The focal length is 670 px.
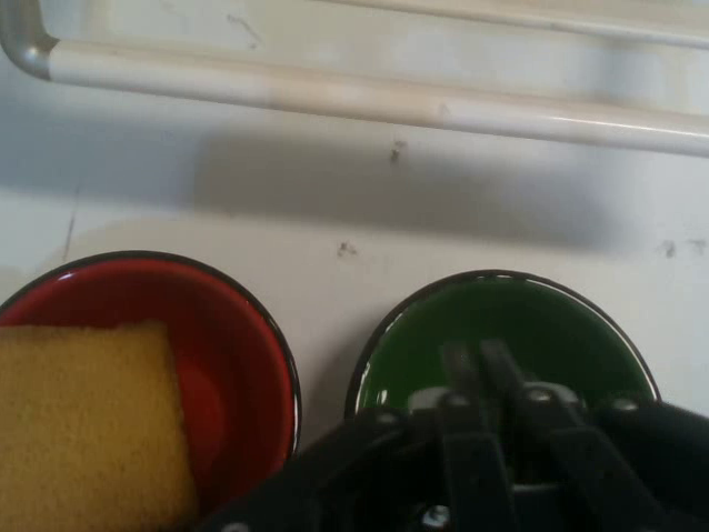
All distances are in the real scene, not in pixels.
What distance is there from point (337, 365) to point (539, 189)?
0.17m

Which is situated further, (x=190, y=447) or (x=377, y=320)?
(x=377, y=320)

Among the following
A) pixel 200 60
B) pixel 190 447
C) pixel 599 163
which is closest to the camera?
pixel 200 60

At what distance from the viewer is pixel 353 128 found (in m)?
0.42

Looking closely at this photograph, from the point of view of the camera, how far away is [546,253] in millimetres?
411

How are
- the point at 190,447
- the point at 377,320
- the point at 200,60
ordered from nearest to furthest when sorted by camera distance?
the point at 200,60 → the point at 190,447 → the point at 377,320

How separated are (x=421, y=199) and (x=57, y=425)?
0.24 metres

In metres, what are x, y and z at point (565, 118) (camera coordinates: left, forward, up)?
(-0.093, 0.297, 0.065)

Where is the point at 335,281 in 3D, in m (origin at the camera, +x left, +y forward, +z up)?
(0.011, 0.394, -0.009)

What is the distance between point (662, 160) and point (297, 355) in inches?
10.49

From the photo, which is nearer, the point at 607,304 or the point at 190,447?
the point at 190,447

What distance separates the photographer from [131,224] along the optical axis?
39.3cm

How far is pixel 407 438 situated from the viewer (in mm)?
129

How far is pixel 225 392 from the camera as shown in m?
0.36

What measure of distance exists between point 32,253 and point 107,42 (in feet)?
0.47

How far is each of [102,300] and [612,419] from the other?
0.876 feet

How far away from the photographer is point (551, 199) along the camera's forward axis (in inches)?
16.62

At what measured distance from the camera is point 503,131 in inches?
11.92

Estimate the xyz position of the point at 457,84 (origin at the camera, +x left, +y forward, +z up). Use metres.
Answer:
(-0.067, 0.440, 0.118)

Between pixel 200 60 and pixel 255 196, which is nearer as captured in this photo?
pixel 200 60

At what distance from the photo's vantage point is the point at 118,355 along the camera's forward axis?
1.077ft

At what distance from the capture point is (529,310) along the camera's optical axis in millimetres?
358

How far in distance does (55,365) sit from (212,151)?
0.532 feet
